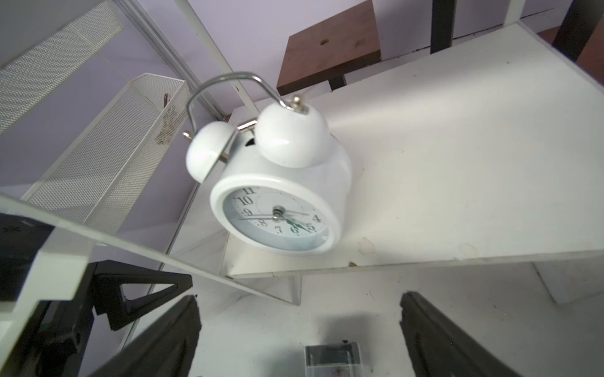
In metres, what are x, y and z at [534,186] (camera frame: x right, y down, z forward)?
(0.142, 0.001, 0.127)

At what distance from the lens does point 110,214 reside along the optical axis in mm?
329

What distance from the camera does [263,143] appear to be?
0.323 feet

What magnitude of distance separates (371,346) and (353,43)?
1.196ft

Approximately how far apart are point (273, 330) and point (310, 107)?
1.014 ft

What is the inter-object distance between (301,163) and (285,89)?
0.837 feet

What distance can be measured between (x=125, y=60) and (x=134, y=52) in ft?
0.14

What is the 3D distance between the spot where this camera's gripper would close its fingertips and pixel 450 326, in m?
0.06

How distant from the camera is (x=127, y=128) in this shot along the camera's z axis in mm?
465

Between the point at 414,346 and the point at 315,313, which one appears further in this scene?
the point at 315,313

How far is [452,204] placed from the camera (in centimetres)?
14.0

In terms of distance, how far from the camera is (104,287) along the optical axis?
0.19 m

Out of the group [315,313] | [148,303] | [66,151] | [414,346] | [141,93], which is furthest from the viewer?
[141,93]

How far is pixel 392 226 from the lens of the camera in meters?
0.15

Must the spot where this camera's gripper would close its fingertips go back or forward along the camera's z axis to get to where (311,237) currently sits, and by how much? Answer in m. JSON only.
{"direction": "forward", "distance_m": 0.055}

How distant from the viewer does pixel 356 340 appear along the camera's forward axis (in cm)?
25.7

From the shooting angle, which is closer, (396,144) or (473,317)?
(396,144)

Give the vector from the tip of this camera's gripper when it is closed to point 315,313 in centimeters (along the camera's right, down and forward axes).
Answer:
(2.3, 11.5, 19.5)

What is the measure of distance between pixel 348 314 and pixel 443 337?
0.24 meters

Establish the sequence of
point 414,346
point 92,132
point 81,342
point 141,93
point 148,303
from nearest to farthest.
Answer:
point 414,346 → point 81,342 → point 148,303 → point 92,132 → point 141,93

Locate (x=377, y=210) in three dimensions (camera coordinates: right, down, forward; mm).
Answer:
(60, 18, 159)

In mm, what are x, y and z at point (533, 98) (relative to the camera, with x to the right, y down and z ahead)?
(171, -58, 153)

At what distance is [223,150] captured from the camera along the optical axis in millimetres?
115

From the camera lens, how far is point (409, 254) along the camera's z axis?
0.445ft

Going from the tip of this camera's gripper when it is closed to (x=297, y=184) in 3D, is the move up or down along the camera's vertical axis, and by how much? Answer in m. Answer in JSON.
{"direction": "up", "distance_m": 0.051}

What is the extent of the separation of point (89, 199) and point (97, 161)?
0.234 ft
